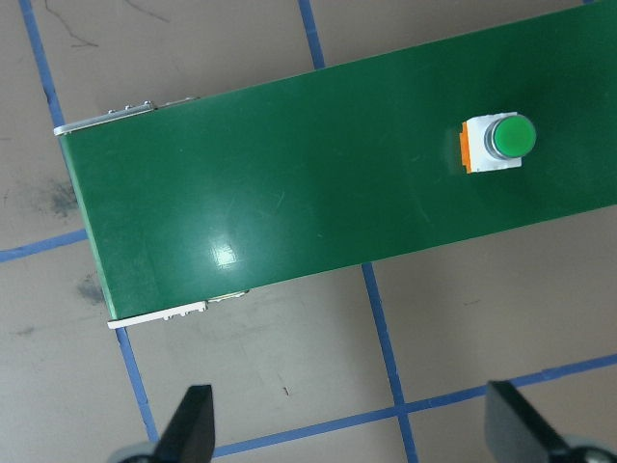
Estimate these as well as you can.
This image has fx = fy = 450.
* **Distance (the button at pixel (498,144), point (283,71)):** 19.9 cm
